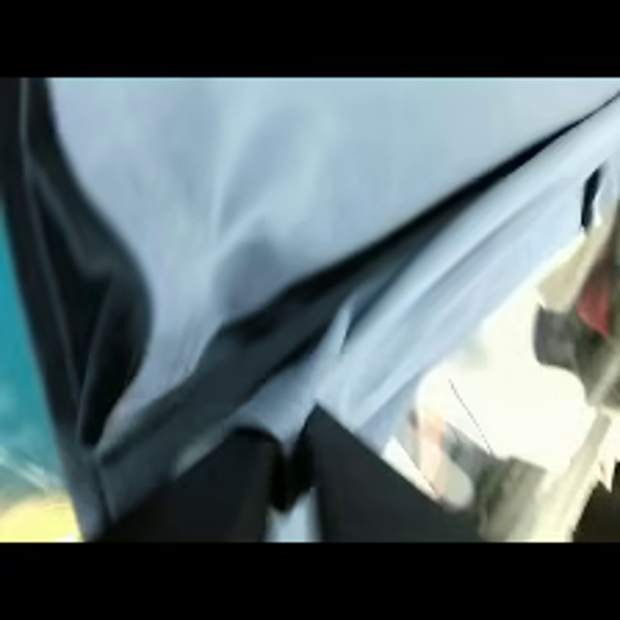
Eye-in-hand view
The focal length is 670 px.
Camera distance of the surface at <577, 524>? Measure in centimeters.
79.0
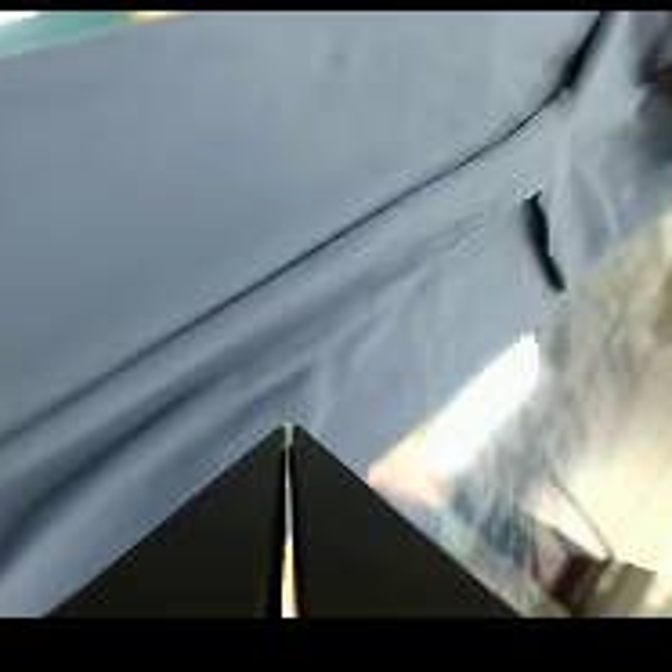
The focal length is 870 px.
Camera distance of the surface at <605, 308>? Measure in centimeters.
55.6
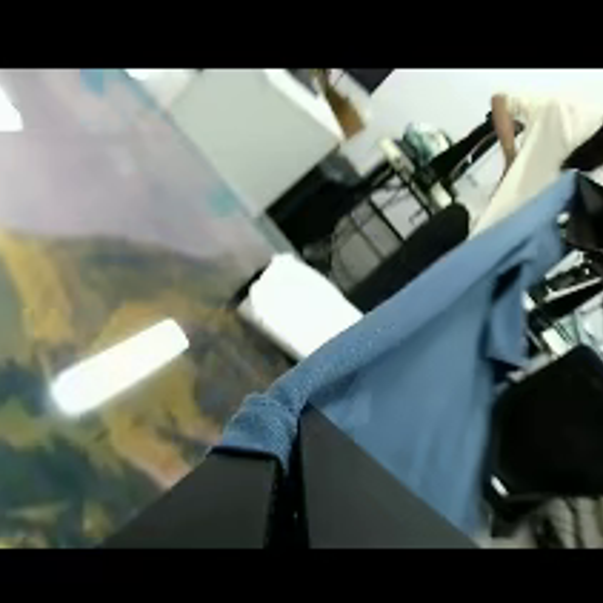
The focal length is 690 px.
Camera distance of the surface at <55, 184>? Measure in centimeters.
88.6
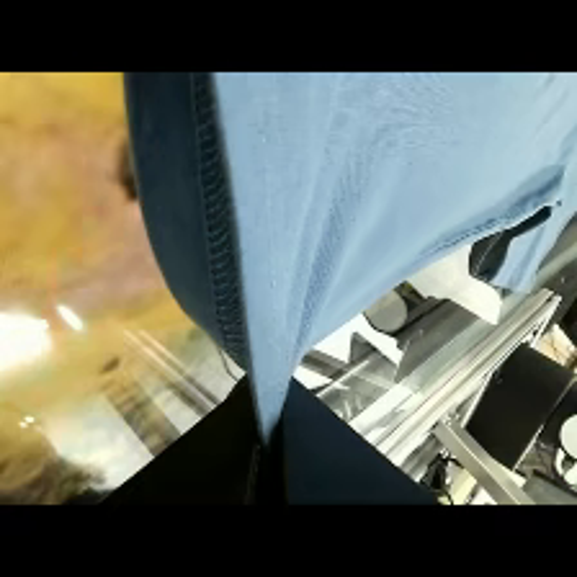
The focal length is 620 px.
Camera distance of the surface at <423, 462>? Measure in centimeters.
72.6
